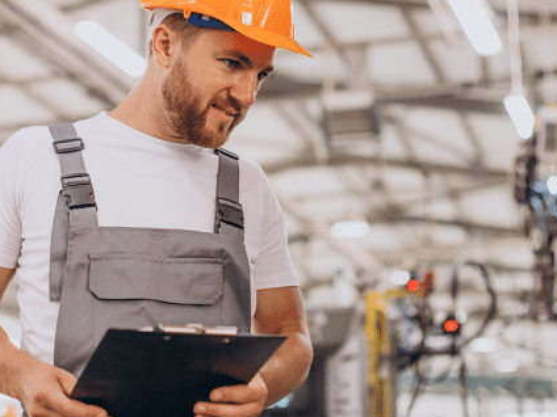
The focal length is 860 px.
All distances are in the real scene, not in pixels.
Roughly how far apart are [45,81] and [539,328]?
1419 centimetres

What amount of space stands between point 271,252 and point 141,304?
0.35 m

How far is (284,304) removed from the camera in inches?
63.9

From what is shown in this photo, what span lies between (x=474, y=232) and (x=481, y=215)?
2.47 feet

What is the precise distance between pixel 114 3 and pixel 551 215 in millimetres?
6142

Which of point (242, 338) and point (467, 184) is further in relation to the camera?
point (467, 184)

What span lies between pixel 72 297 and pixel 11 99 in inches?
395

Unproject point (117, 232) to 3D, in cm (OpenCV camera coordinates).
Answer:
(-26, 4, 138)

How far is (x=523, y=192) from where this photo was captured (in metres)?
4.70

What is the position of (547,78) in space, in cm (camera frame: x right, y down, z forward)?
(321, -156, 1024)

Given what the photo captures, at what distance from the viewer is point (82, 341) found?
4.31ft

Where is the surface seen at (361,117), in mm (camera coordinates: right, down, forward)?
(788, -862, 8096)

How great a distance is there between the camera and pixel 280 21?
155 centimetres

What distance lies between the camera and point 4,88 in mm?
10543

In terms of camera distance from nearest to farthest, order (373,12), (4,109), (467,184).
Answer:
(373,12) < (4,109) < (467,184)

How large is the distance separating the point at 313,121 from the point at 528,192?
7782mm

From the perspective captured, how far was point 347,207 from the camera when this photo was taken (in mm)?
15176

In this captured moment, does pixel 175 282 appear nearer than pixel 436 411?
Yes

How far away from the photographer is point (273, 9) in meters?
1.53

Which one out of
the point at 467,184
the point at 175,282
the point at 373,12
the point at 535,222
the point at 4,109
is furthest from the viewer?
the point at 467,184

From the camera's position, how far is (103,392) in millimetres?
1219

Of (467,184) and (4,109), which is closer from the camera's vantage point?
(4,109)

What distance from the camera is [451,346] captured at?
509 cm
